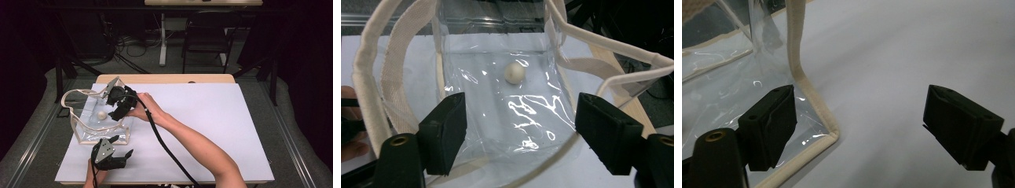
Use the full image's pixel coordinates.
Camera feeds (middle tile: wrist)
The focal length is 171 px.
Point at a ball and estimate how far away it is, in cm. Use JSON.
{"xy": [514, 73], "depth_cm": 33.7}
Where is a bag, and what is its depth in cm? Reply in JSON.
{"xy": [498, 117], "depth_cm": 29.6}
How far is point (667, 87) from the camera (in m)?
1.341
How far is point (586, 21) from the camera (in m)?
1.386
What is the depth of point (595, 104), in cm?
8.6
